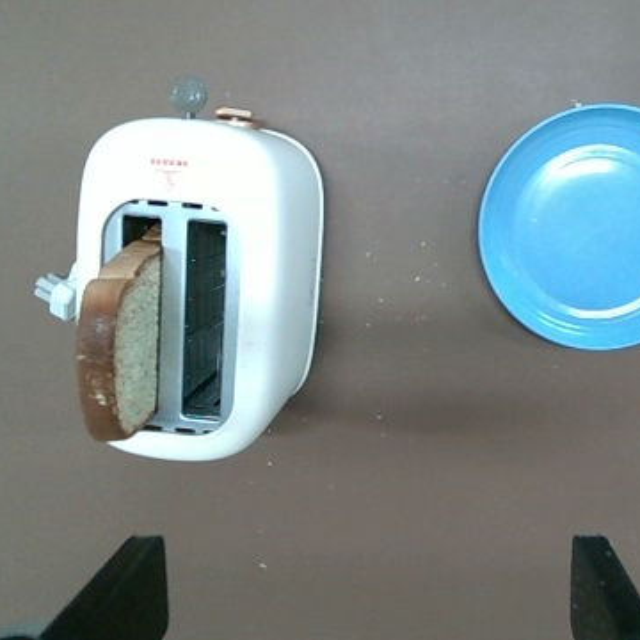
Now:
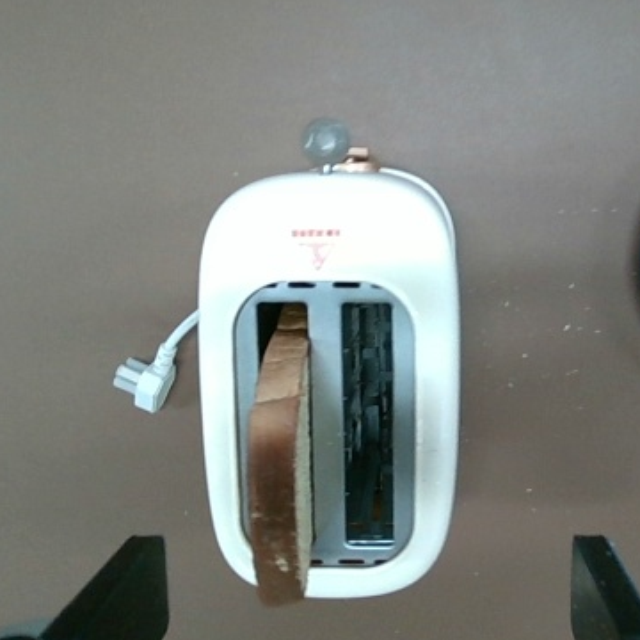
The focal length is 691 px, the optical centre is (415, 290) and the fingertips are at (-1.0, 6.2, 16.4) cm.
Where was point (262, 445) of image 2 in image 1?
[91, 306]
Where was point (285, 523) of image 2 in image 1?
[103, 366]
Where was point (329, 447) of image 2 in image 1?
[172, 335]
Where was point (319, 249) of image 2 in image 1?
[170, 176]
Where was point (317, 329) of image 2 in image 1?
[168, 240]
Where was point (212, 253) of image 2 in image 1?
[90, 173]
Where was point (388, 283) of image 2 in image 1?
[223, 207]
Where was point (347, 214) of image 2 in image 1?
[195, 149]
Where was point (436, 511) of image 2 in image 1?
[253, 394]
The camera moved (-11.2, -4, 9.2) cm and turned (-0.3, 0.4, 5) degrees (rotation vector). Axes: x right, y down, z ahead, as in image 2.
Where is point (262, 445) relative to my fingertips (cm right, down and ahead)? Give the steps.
Same point in image 1: (91, 306)
Lens distortion: small
Without the rotation = (91, 306) rotated by (0.3, -0.4, -5) degrees = (88, 331)
Disparity in x = 88 - 262 = -174 px
Pixels from centre = 88 - 415 = -327 px
Depth = (focal length * move right - pixels from centre * move ahead) / disparity = (691 * (-11.2) - (-327) * 9.2) / (-174) = (-7739.2 - (-3008.4)) / (-174) = -4730.8 / (-174) = 27.2 cm
Right of the camera = (x - centre x) * depth / focal length = (262 - 415) * 27.2 / 691 = -6.0 cm
Down from the camera = (y - centre y) * depth / focal length = (445 - 290) * 27.2 / 691 = 6.1 cm
From the fingertips = (right, down, depth) - fingertips = (-6.0, 6.1, 27.2) - (-1.0, 6.2, 16.4) = (-5.0, -0.1, 10.8) cm
Between the fingers? no
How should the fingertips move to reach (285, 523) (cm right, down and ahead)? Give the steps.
Same point in image 1: (103, 366)
Lens distortion: small
Without the rotation = (103, 366) rotated by (0.3, -0.4, -5) degrees = (105, 390)
Disparity in x = 105 - 285 = -180 px
Pixels from centre = 105 - 415 = -310 px
Depth = (focal length * move right - pixels from centre * move ahead) / disparity = (691 * (-11.2) - (-310) * 9.2) / (-180) = (-7739.2 - (-2852)) / (-180) = -4887.2 / (-180) = 27.2 cm
Right of the camera = (x - centre x) * depth / focal length = (285 - 415) * 27.2 / 691 = -5.1 cm
Down from the camera = (y - centre y) * depth / focal length = (523 - 290) * 27.2 / 691 = 9.2 cm
From the fingertips = (right, down, depth) - fingertips = (-5.1, 9.2, 27.2) - (-1.0, 6.2, 16.4) = (-4.1, 3.0, 10.8) cm
Between the fingers? no
